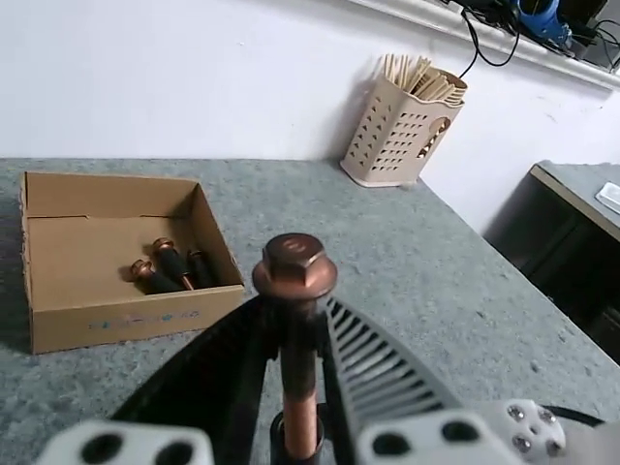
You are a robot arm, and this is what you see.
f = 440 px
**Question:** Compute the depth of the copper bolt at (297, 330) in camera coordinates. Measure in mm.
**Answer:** 118 mm

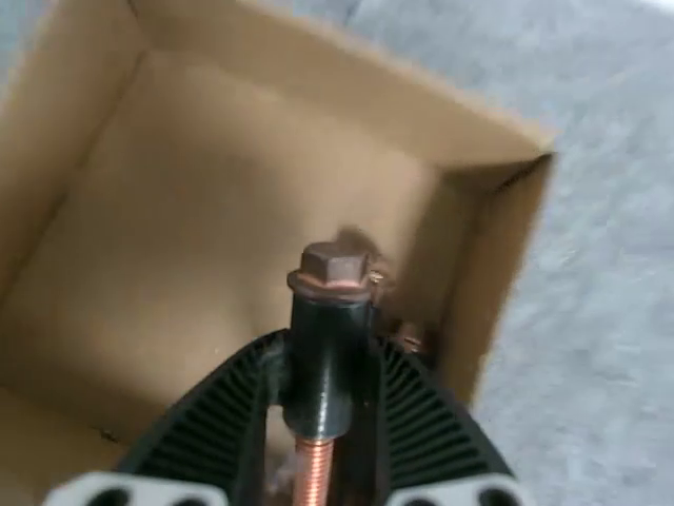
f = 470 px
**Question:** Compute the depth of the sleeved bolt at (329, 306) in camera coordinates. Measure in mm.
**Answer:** 104 mm

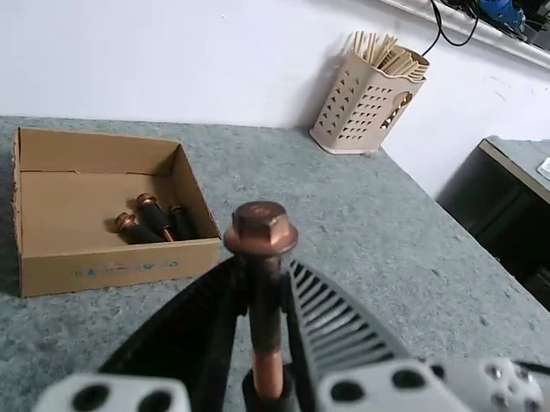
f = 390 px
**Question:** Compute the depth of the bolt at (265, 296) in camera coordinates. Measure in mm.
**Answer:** 120 mm

